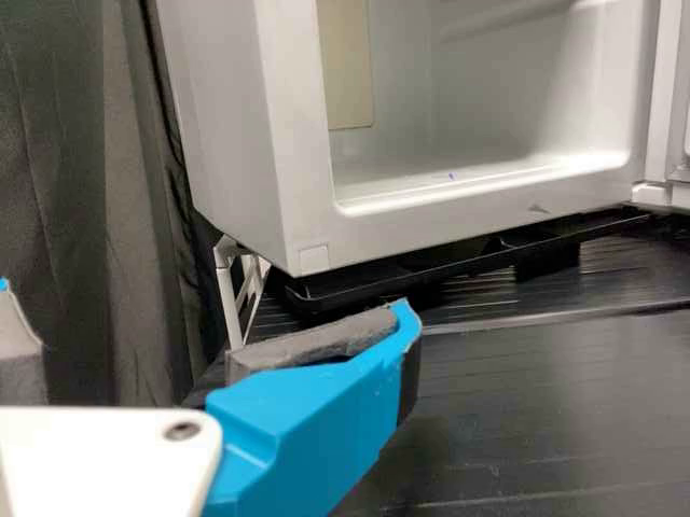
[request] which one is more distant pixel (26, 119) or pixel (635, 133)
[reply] pixel (26, 119)
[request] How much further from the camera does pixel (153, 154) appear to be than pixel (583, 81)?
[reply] 13.4 inches
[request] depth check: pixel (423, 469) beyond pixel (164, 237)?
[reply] nope
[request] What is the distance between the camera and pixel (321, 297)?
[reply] 11.2 inches
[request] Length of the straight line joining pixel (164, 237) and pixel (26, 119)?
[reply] 9.6 inches
